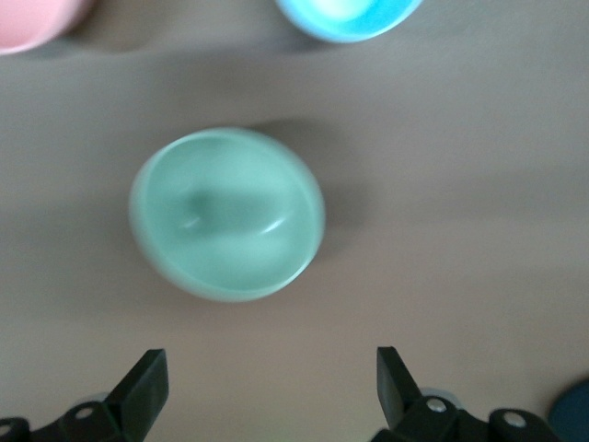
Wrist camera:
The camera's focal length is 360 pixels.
What's the depth to point x=378, y=273?
a: 0.20 meters
b: 0.33 meters
Answer: b
Using depth, how far is point x=182, y=428 from point x=108, y=237?
a: 0.11 meters
b: 0.28 meters
c: 0.17 meters
Answer: b
Which is nearer to the camera, would you say: point x=121, y=402 or point x=153, y=188?
a: point x=153, y=188
b: point x=121, y=402
Answer: b
Tell me how far it is between point x=378, y=273 and point x=153, y=188.
a: 0.79 meters
b: 0.21 meters
c: 0.40 meters
d: 0.11 meters
Answer: b
What's the camera's distance to point x=36, y=98?
a: 1.21 meters
b: 0.58 meters
c: 0.28 meters
d: 0.13 meters
Answer: c
So is point x=182, y=428 further from the camera than 0.8 meters, would you say?
a: Yes
b: No
Answer: b
What's the distance from my viewpoint to point x=108, y=237?
a: 0.58 meters
b: 0.33 meters
Answer: b
Quick one: depth of point x=400, y=218?
a: 0.30 meters
b: 0.19 meters
Answer: a
